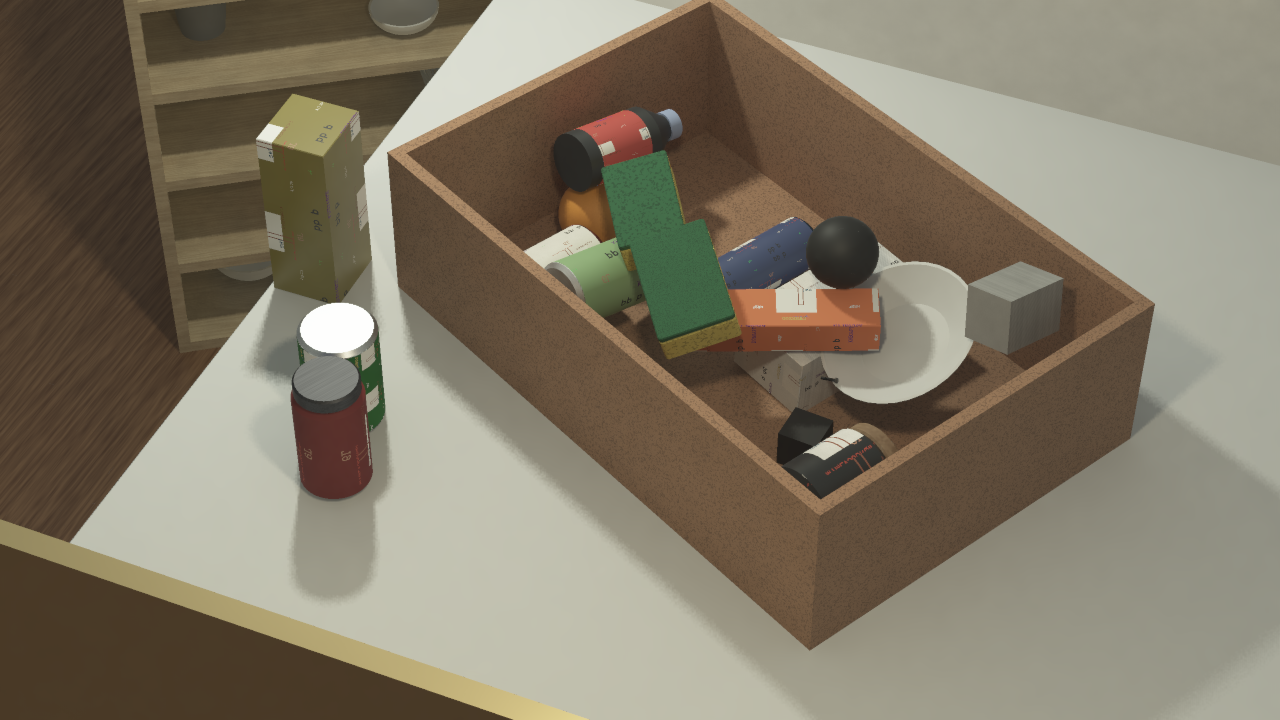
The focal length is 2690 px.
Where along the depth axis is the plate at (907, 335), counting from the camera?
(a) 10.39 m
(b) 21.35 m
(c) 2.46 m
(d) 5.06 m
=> (c)
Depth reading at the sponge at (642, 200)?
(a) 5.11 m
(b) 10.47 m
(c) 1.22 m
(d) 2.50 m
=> (d)
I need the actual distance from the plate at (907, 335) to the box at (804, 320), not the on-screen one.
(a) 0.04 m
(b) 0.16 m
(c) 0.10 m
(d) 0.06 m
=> (c)
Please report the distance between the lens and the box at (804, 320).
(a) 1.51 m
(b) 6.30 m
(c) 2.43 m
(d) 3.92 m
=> (c)
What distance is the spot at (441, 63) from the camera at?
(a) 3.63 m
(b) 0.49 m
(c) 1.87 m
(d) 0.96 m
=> (a)
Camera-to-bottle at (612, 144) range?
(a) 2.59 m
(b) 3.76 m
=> (a)
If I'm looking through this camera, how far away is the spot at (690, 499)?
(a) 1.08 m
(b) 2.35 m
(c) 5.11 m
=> (b)
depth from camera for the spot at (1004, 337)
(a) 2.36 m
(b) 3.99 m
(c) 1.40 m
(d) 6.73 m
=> (a)
